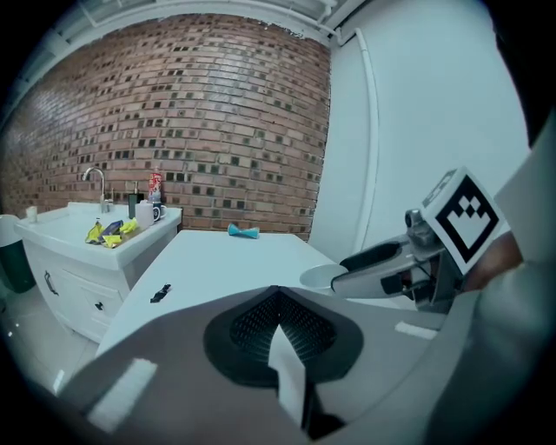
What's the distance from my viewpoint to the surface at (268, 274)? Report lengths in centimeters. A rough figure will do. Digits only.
34
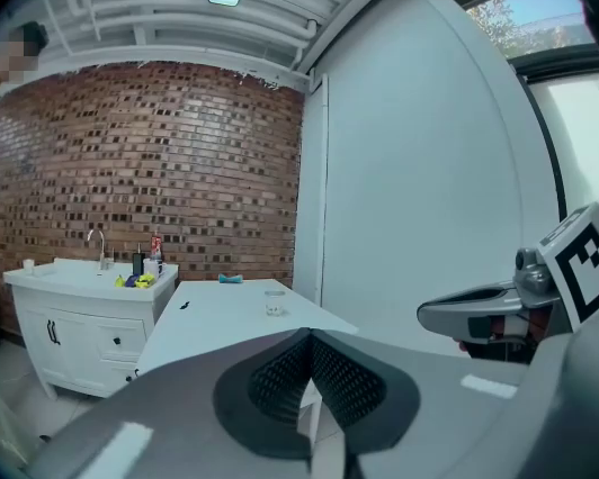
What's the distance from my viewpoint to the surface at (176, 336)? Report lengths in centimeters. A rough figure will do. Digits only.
36
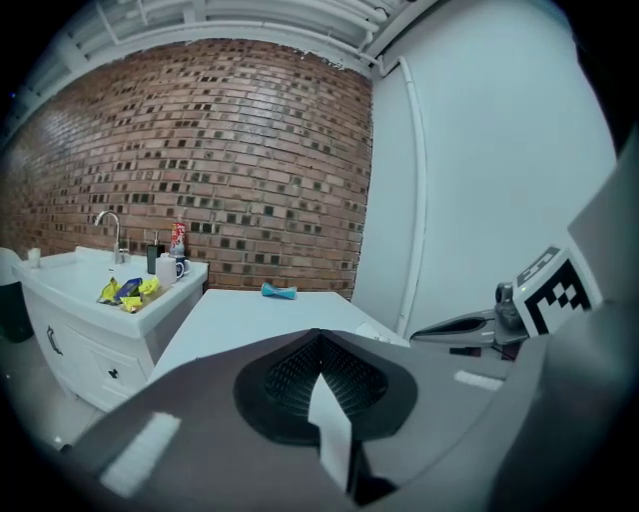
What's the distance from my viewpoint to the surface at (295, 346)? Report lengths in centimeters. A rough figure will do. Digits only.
8
